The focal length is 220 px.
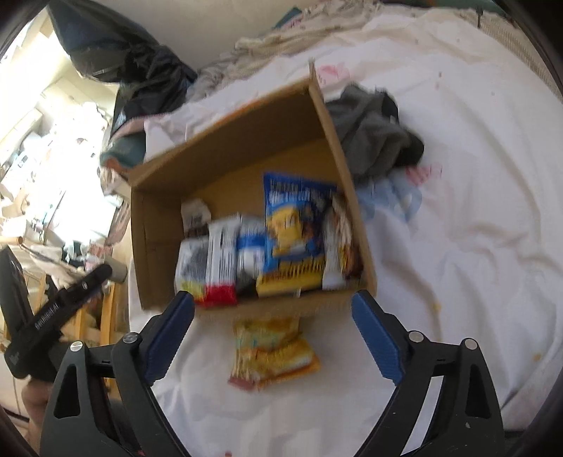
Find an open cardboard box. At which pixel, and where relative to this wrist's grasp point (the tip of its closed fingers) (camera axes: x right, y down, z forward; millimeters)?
(155, 253), offset (-174, -7, 157)

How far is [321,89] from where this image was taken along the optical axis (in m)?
0.377

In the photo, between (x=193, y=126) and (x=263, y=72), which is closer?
(x=193, y=126)

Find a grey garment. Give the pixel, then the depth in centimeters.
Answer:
(373,137), 22.1 centimeters

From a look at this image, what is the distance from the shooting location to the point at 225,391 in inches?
8.81

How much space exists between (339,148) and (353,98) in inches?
6.52

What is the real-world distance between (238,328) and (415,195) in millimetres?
251

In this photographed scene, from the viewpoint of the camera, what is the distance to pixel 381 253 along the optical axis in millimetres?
214

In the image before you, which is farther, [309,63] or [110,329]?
[110,329]

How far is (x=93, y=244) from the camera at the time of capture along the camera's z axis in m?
1.754

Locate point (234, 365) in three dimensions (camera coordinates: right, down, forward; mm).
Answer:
(-49, 166, 234)

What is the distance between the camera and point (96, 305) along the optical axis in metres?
1.236

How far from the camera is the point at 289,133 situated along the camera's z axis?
0.751ft

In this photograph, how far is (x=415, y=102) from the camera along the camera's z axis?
0.244m

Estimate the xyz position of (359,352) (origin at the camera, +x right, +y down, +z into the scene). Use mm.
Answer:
(86, 118, 180)

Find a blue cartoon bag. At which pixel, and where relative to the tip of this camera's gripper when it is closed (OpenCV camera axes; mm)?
(296,232), offset (18, -37, 54)

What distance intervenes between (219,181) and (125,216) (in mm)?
2384

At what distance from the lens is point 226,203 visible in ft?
1.005

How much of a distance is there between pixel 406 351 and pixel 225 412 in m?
0.265

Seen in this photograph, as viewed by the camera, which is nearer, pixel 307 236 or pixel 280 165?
pixel 307 236
